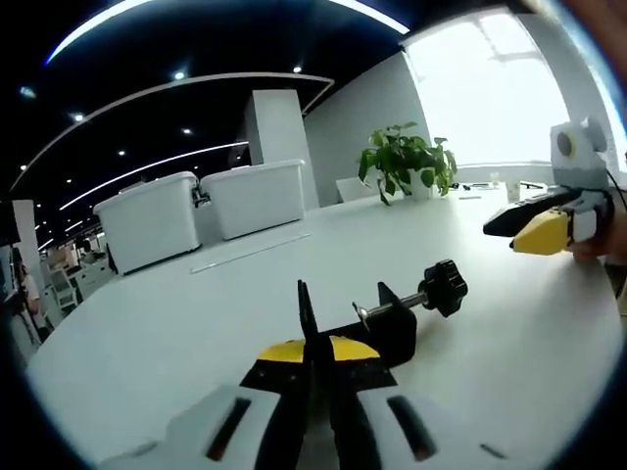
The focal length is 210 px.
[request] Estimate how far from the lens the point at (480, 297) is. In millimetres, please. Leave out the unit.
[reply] 132
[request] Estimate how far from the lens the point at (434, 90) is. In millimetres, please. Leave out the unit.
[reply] 1738
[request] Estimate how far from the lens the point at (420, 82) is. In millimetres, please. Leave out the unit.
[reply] 1836
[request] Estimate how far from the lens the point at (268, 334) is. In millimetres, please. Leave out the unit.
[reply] 157
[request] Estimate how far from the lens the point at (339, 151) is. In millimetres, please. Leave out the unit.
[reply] 3598
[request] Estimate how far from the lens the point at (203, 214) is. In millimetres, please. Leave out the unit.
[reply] 733
